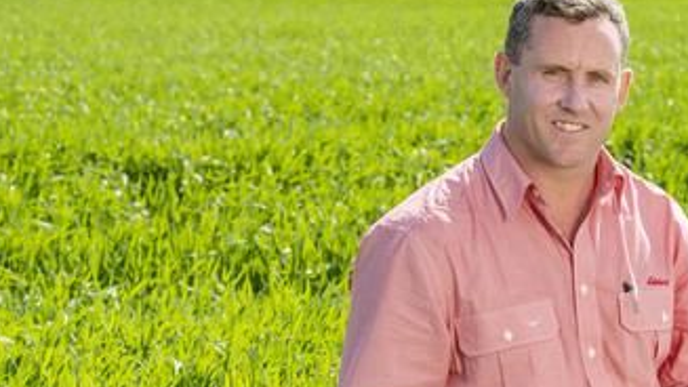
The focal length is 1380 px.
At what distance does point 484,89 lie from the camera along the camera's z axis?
14.8m

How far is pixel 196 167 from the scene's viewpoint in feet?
31.6

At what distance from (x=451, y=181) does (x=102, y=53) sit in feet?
54.2

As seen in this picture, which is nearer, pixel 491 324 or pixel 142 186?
pixel 491 324

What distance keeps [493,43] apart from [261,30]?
467cm

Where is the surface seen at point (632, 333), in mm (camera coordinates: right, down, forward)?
(687, 334, 3329)

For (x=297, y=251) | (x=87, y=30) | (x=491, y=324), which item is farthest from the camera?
(x=87, y=30)

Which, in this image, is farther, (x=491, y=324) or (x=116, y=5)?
(x=116, y=5)

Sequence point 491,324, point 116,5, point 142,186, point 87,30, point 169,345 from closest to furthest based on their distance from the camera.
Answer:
1. point 491,324
2. point 169,345
3. point 142,186
4. point 87,30
5. point 116,5

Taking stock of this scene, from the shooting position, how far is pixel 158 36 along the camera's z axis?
900 inches

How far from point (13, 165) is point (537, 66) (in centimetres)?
700

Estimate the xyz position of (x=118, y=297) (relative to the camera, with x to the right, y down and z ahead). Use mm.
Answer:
(-1093, 506, 6632)

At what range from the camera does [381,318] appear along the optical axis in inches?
120

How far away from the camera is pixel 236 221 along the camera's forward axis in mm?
7827

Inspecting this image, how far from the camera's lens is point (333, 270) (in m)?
7.27

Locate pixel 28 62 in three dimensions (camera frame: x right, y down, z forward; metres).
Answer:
(-4.06, -1.69, 17.52)

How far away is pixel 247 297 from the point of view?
642cm

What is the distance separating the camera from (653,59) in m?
18.5

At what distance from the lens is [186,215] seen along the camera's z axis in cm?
837

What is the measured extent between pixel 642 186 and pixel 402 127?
26.7 feet

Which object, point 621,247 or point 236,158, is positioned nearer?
point 621,247

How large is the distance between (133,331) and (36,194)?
11.7ft

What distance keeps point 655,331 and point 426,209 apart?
0.67 metres
